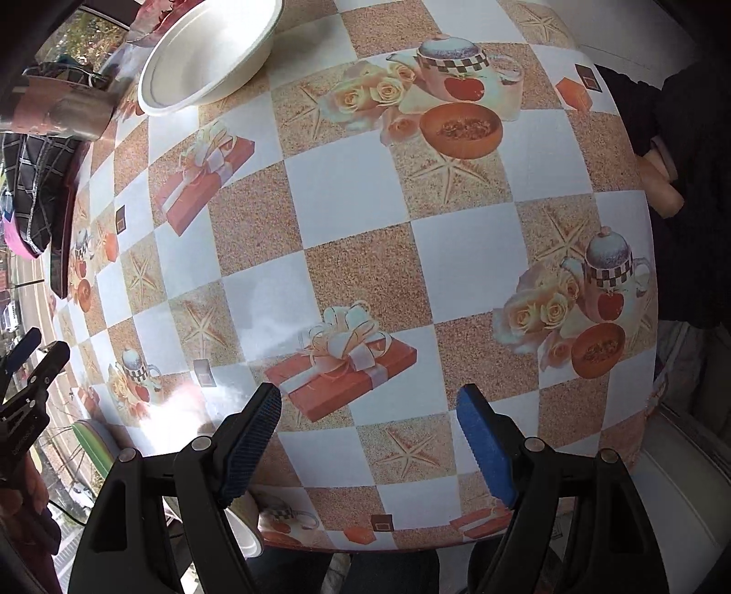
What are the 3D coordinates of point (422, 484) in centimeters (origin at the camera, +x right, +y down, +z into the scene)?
(4.5, 13.9, 19.2)

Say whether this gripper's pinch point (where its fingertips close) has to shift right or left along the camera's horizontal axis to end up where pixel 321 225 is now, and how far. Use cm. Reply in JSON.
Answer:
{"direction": "left", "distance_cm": 2.8}

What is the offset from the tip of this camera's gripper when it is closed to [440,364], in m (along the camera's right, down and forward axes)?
(0.044, -0.003, 0.039)

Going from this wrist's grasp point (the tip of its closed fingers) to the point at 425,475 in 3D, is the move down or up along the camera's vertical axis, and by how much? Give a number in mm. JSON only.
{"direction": "down", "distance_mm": 92}

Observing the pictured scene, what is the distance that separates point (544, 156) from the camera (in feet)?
0.417

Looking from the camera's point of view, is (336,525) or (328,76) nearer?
(328,76)

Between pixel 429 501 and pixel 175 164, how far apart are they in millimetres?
353

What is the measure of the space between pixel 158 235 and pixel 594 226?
1.058 feet

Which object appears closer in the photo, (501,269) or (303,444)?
(501,269)

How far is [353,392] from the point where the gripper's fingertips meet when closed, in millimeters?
55

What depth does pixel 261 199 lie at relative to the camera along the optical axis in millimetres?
162

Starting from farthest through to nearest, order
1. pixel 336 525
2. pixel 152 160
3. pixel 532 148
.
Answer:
pixel 336 525 > pixel 152 160 > pixel 532 148

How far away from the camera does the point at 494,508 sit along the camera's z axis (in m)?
0.190

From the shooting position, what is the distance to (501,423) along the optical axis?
0.077 m

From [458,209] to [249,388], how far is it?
7.46 inches

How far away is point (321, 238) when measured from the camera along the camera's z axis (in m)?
0.162

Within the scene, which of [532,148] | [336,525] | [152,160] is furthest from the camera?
[336,525]

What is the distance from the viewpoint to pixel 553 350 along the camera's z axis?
0.502ft

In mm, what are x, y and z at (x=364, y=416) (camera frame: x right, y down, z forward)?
(-2, 73, 184)

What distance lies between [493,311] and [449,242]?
0.048 meters

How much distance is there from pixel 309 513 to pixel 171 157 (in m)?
0.351

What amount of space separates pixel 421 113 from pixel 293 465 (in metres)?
0.277

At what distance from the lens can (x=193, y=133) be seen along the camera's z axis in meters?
0.158

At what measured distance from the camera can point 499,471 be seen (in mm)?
64

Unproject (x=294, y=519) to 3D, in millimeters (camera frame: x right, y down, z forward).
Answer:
(-76, 220, 229)

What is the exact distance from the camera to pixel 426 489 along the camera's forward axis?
0.634ft

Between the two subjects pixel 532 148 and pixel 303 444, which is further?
pixel 303 444
